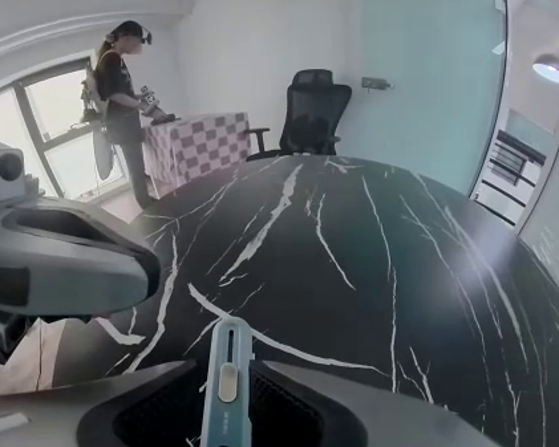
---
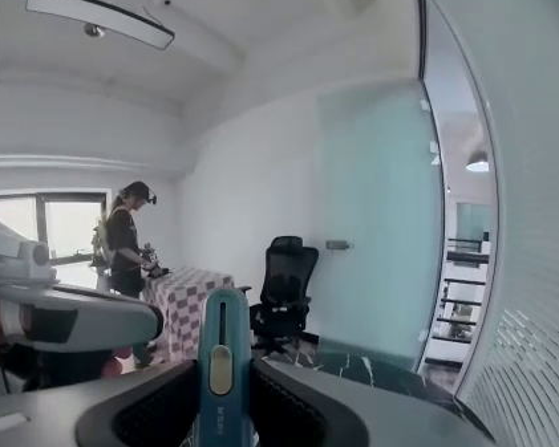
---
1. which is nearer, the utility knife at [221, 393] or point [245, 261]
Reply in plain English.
In the depth comparison of the utility knife at [221, 393] and point [245, 261], the closer one is the utility knife at [221, 393].
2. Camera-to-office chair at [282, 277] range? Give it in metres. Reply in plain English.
From the lens, the office chair at [282, 277] is about 1.85 m away.
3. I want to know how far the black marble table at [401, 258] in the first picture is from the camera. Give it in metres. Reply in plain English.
The black marble table at [401, 258] in the first picture has a depth from the camera of 0.23 m.
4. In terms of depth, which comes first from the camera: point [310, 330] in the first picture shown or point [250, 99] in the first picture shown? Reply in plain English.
Comparing how far point [310, 330] in the first picture shown and point [250, 99] in the first picture shown are from the camera, the nearer is point [310, 330] in the first picture shown.
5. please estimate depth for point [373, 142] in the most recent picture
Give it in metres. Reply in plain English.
Relative to the camera, point [373, 142] in the most recent picture sits at a depth of 1.64 m.
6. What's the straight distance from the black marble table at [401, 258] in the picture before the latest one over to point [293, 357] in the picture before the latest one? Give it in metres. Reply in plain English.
In the real scene, the black marble table at [401, 258] in the picture before the latest one and point [293, 357] in the picture before the latest one are separated by 0.18 m, point to point.
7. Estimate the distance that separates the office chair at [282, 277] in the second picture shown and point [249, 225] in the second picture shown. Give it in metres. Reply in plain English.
The estimated distance from point [249, 225] in the second picture shown to the office chair at [282, 277] in the second picture shown is 0.73 m.
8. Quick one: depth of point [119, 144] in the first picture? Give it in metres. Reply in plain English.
In camera coordinates, point [119, 144] in the first picture has a depth of 1.28 m.
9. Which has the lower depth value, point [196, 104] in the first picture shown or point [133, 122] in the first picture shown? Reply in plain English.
Out of point [196, 104] in the first picture shown and point [133, 122] in the first picture shown, closest to the camera is point [133, 122] in the first picture shown.
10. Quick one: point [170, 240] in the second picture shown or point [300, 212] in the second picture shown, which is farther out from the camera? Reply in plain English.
Comparing how far point [300, 212] in the second picture shown and point [170, 240] in the second picture shown are from the camera, the farther is point [170, 240] in the second picture shown.
